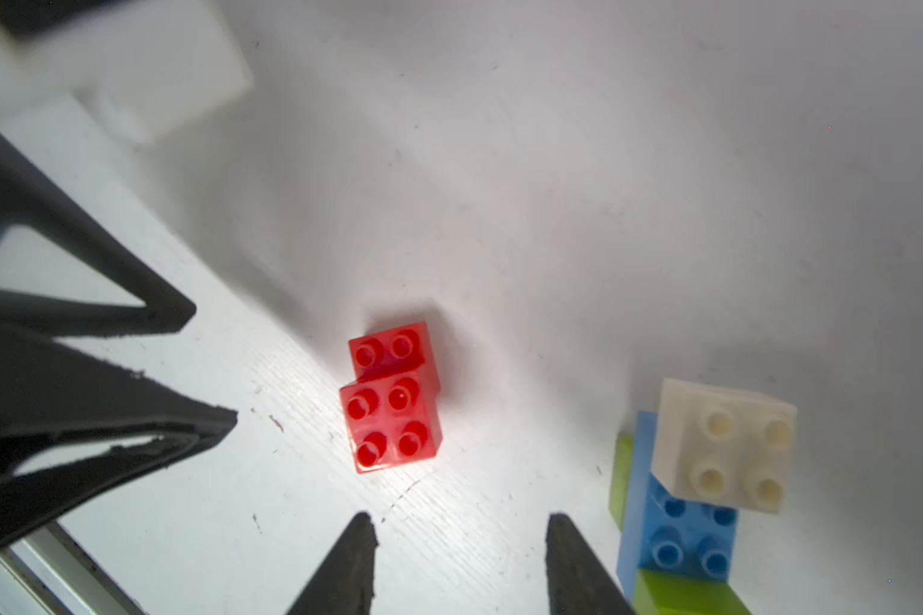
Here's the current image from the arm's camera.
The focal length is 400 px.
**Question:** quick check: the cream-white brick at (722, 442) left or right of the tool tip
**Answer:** right

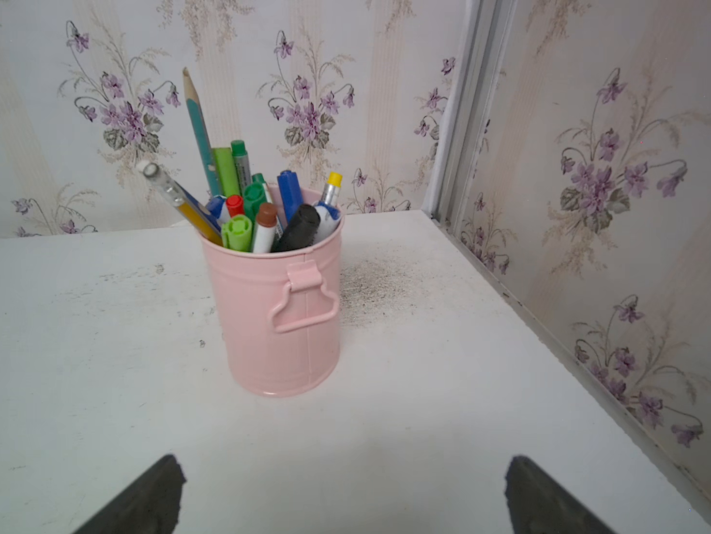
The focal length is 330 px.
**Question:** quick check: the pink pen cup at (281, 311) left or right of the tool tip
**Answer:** left

